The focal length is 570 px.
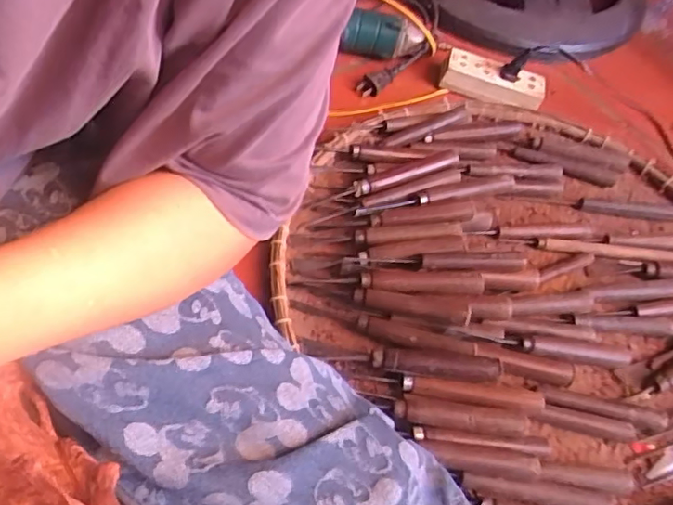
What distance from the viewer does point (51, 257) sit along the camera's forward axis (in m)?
0.233

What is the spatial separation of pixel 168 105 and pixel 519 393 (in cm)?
39.4

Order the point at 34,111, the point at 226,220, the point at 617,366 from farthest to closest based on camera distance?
the point at 617,366 > the point at 226,220 > the point at 34,111

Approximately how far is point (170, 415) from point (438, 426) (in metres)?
0.259

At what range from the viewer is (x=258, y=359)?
0.333 metres

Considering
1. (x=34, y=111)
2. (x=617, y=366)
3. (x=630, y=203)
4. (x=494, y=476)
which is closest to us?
(x=34, y=111)

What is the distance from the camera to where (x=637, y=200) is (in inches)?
27.77

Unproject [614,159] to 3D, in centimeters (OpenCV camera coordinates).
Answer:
(30.6, -10.3, 73.1)

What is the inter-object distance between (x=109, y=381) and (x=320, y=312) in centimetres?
28.5

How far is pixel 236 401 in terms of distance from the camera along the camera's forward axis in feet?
1.029

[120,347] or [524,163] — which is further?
[524,163]

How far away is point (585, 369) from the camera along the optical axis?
58.9cm

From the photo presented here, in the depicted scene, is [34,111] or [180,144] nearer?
[34,111]

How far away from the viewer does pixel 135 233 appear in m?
0.261

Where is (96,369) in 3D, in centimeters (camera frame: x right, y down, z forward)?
(-13.2, 6.4, 28.8)

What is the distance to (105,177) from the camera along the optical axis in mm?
288

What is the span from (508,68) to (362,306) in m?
0.392

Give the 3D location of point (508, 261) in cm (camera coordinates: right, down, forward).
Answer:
(15.6, 1.1, 57.9)

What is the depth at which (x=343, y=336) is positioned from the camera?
54.8 centimetres

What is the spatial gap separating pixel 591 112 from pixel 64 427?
2.450 ft

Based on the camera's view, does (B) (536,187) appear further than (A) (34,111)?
Yes

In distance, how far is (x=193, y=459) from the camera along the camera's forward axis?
29.9 cm

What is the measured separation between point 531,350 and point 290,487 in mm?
324
